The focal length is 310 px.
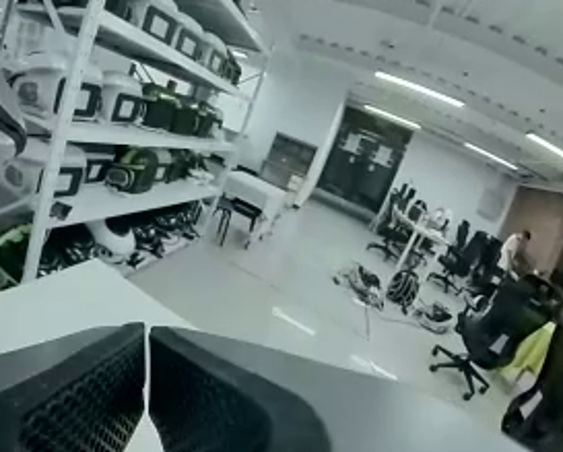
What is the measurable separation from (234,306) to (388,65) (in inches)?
170.80

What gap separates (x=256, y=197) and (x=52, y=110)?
2.565 m

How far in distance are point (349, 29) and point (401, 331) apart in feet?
12.065

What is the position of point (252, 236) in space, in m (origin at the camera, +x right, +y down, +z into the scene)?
(-0.300, 0.114, 3.449)

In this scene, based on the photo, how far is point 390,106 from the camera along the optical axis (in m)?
6.277

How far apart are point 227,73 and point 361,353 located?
239.7 centimetres

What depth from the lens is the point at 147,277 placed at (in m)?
2.137

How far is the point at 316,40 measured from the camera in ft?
15.376

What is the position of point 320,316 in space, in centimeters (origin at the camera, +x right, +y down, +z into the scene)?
(36.5, 79.4, 292.3)

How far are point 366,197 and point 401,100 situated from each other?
203.3cm

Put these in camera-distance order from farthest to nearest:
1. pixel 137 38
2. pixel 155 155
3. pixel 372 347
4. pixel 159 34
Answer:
pixel 372 347, pixel 155 155, pixel 159 34, pixel 137 38

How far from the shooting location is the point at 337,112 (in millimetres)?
5868

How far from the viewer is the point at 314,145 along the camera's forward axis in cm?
605.9

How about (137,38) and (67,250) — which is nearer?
(137,38)

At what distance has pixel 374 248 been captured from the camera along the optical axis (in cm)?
612.3

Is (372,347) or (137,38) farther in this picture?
(372,347)

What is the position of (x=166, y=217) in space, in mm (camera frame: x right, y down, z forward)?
(-884, -49, 2346)

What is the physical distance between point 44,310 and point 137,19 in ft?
3.914

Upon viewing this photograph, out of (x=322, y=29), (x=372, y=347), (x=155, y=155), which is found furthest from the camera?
(x=322, y=29)

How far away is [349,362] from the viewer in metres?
2.461

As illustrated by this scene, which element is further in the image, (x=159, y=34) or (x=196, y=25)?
(x=196, y=25)

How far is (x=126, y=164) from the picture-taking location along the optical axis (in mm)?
1518

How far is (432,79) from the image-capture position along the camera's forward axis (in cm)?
463.7
